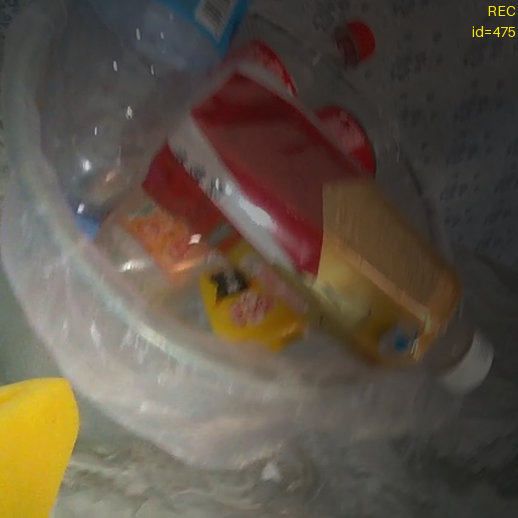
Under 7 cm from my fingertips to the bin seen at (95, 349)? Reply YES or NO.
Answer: NO
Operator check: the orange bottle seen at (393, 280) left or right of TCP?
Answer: right
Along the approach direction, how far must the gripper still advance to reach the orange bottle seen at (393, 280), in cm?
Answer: 10.1 cm
